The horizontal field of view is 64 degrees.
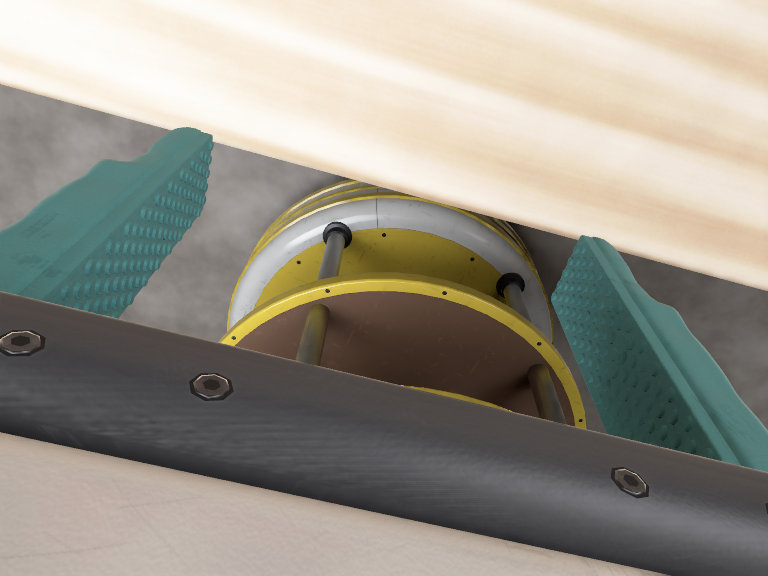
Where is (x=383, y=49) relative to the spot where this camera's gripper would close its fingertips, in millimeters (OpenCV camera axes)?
(-3, -111, 152)

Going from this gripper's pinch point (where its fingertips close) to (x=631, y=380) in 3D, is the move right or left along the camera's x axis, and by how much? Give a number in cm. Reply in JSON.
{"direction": "right", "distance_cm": 5.2}

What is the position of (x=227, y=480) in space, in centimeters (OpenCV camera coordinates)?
(-1.5, 1.9, 6.1)

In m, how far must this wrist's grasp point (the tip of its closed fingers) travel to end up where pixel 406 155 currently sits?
0.19

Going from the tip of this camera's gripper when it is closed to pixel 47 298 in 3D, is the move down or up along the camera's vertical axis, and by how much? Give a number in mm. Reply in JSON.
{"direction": "down", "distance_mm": 22}

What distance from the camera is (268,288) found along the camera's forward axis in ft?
3.42

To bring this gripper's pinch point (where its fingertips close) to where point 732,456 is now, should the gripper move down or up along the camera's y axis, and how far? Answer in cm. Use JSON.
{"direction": "down", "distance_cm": 4.9}

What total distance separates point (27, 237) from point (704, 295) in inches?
53.26

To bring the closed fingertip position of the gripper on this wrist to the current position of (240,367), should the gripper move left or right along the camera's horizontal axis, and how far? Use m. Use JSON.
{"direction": "left", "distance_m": 0.019}

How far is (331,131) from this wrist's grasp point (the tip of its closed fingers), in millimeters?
191

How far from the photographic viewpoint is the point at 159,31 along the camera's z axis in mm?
335

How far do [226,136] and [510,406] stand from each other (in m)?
0.61

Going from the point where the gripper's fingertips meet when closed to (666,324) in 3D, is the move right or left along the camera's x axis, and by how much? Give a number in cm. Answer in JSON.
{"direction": "right", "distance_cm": 6.3}

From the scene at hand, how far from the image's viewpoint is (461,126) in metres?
0.35

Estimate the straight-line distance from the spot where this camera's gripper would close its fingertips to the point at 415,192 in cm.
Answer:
20.0

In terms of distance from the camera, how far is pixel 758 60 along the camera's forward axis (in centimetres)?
33.3

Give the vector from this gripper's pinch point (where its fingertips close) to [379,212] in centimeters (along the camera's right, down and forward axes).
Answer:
(-1.0, -10.0, 79.2)

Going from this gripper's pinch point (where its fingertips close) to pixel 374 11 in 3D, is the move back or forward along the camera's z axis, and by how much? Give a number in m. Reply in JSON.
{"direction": "forward", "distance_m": 0.142}

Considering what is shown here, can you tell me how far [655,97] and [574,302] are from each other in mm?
223

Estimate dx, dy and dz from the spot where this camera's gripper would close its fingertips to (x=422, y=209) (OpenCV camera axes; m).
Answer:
(0.059, -0.105, 0.795)
